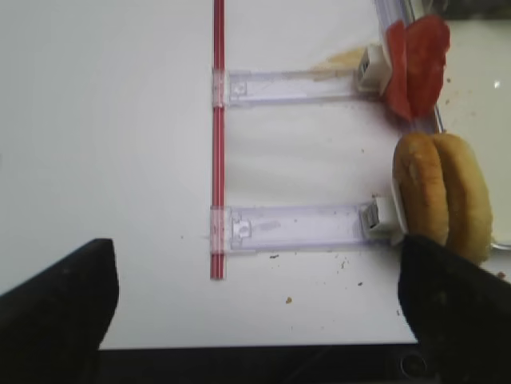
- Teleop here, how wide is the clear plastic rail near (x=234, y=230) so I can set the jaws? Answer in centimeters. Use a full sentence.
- The clear plastic rail near (x=234, y=230) has a width of 3.4 centimetres.
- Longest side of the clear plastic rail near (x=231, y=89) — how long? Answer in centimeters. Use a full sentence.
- The overall length of the clear plastic rail near (x=231, y=89) works out to 13.4 centimetres.
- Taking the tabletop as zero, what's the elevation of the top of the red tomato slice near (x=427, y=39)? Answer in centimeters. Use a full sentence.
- Measured up from the tabletop, the highest point of the red tomato slice near (x=427, y=39) is at 5.9 centimetres.
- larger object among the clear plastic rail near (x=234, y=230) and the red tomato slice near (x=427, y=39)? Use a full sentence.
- By real-world size, the winner out of the clear plastic rail near (x=234, y=230) and the red tomato slice near (x=427, y=39) is the clear plastic rail.
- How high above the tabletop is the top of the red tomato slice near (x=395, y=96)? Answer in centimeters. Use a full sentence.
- Measured up from the tabletop, the highest point of the red tomato slice near (x=395, y=96) is at 5.4 centimetres.
